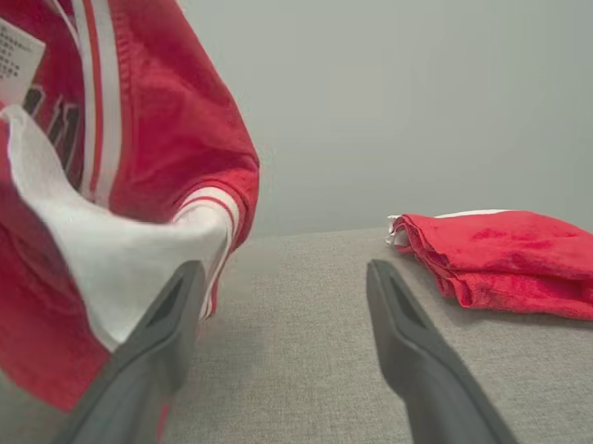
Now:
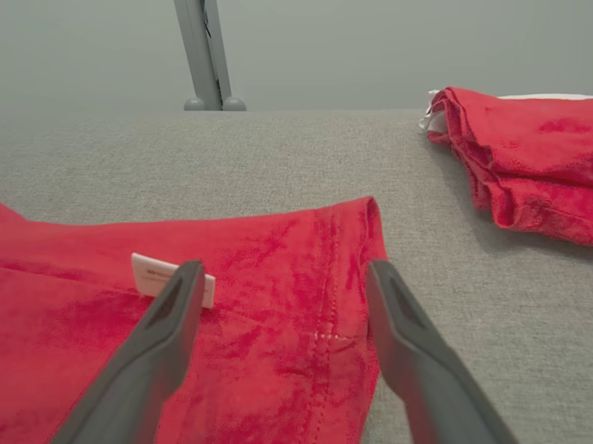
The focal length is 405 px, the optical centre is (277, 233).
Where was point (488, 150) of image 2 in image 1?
[444, 256]
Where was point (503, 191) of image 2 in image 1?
[461, 282]
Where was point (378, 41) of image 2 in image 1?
[330, 174]
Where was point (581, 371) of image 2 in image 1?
[540, 395]
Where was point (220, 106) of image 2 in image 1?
hidden
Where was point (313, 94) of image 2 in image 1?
[281, 218]
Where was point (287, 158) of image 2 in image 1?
[294, 275]
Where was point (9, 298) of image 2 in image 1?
hidden
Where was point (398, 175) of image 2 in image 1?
hidden
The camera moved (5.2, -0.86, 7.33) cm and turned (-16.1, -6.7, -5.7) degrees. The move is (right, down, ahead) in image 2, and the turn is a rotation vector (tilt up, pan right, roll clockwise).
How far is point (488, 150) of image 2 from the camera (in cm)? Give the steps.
Match in image 1: (444, 256)
Lens distortion: small
With the camera's turn undone = (444, 256) rotated by (16.1, 6.7, 5.7) degrees = (509, 159)
Parallax in x = 509 - 488 = 21 px
Pixels from centre = 509 - 277 = 232 px
Depth = (focal length * move right - pixels from centre * move ahead) / parallax = (405 * 5.2 - 232 * 7.33) / 21 = (2106 - 1700.56) / 21 = 405.44 / 21 = 19.3 cm
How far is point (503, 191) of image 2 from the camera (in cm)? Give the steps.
Match in image 1: (461, 282)
Lens distortion: small
With the camera's turn undone = (461, 282) rotated by (16.1, 6.7, 5.7) degrees = (521, 189)
Parallax in x = 521 - 503 = 18 px
Pixels from centre = 521 - 277 = 244 px
Depth = (focal length * move right - pixels from centre * move ahead) / parallax = (405 * 5.2 - 244 * 7.33) / 18 = (2106 - 1788.52) / 18 = 317.48 / 18 = 17.6 cm
